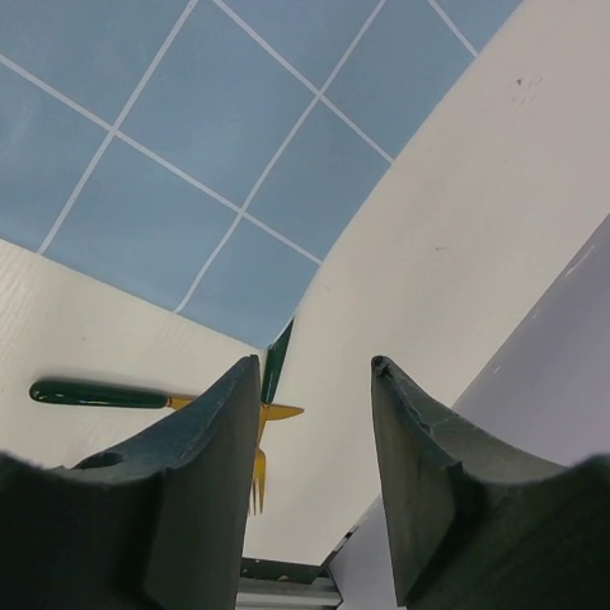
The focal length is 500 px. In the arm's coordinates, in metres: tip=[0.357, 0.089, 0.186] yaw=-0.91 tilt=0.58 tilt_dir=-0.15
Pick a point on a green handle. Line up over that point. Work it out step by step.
Green handle: at (48, 390)
Going straight down, the gripper lands at: (188, 204)
Error right in the image ≈ -0.098 m
Error up in the image ≈ -0.103 m
Image right, in the arm's axes = (cos(yaw), sin(yaw)) = (cos(-0.91), sin(-0.91)) = (0.614, -0.790)
Image up, in the arm's axes = (-sin(yaw), cos(yaw)) = (0.790, 0.614)
Move = error right × image right + error up × image up = -0.098 × (0.614, -0.790) + (-0.103) × (0.790, 0.614) = (-0.142, 0.014) m
Goal = tip + move = (0.357, 0.089) + (-0.142, 0.014) = (0.215, 0.103) m
Distance to move = √((-0.142)² + 0.014²) = 0.143 m
Lined up already (within 0.02 m)? 0.143 ≥ 0.02, so no
